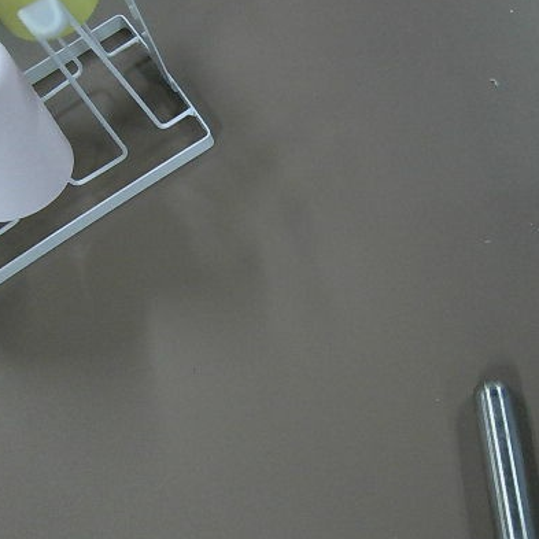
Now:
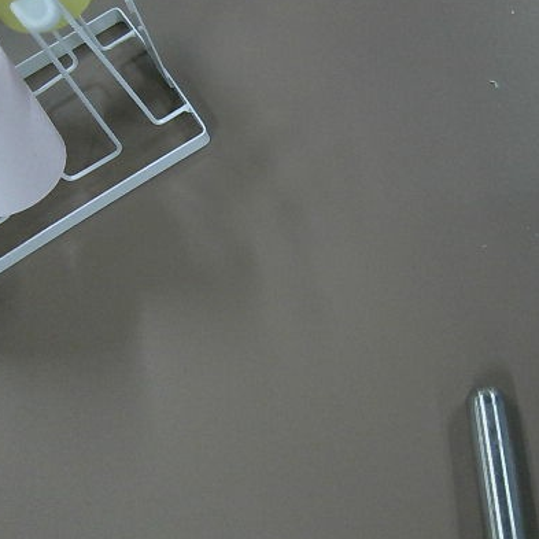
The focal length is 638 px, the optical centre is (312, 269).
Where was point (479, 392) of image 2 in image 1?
[485, 386]
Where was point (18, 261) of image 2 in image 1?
[27, 265]
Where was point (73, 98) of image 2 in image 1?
[80, 103]
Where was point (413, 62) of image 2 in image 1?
[413, 62]
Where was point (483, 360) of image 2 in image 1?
[488, 354]
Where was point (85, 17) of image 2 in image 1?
[90, 24]
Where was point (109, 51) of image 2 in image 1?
[113, 57]
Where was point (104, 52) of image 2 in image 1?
[110, 58]
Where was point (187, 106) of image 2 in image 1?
[191, 110]
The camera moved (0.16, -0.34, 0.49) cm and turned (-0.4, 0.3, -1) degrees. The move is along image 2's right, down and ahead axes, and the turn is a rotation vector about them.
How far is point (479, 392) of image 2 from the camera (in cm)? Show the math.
Match in image 1: (485, 386)
Lens distortion: small
Corrected for the turn = (485, 386) rotated by (0.4, -0.3, 1) degrees = (479, 384)
Shift in y = 384 − 392 = -8 px, too small to triangulate
Estimated depth ≈ 38.9 cm
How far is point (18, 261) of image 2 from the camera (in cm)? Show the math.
Match in image 1: (27, 265)
Lens distortion: small
Corrected for the turn = (27, 265) rotated by (0.4, -0.3, 1) degrees = (23, 256)
Shift in x = 23 − 18 = 5 px, too small to triangulate
Estimated depth ≈ 43.5 cm
